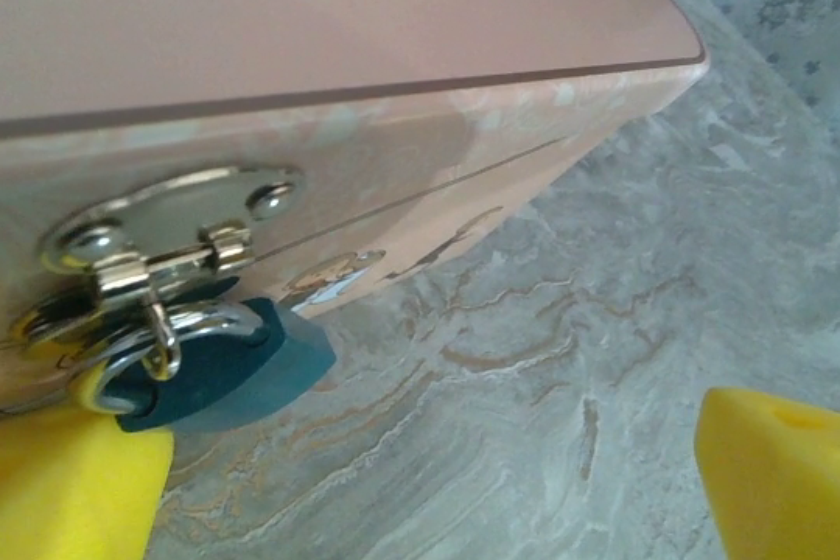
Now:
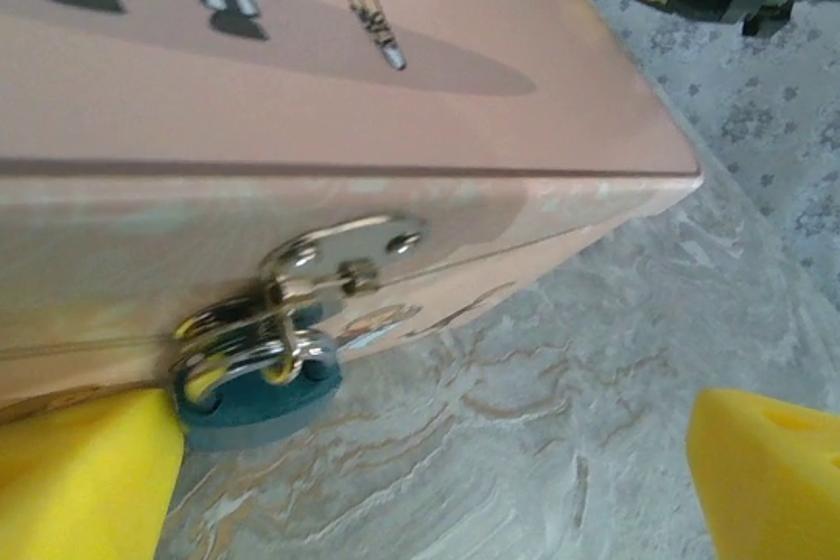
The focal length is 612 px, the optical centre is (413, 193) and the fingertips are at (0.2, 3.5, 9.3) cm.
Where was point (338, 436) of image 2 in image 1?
[285, 414]
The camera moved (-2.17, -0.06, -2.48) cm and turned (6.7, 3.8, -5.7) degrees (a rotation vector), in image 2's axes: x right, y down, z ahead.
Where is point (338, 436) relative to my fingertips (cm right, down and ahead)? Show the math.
Same point in image 1: (285, 414)
Lens distortion: small
Corrected for the turn = (285, 414) rotated by (-6.7, -3.8, 5.7) degrees = (208, 486)
Shift in x = 208 - 338 = -130 px
Pixels from centre = 208 - 413 = -205 px
Depth = (focal length · move right - pixels from centre · move ahead) / shift = (612 · (-2.17) - (-205) · (-2.48)) / (-130) = (-1328.04 - 508.4) / (-130) = -1836.44 / (-130) = 14.1 cm
Right of the camera = (x - centre x) · depth / focal length = (338 - 413) · 14.1 / 612 = -1.7 cm
Down from the camera = (y - centre y) · depth / focal length = (436 - 193) · 14.1 / 612 = 5.6 cm
From the fingertips = (right, down, depth) - fingertips = (-1.7, 5.6, 14.1) - (0.2, 3.5, 9.3) = (-1.9, 2.1, 4.8) cm
Between the fingers? no
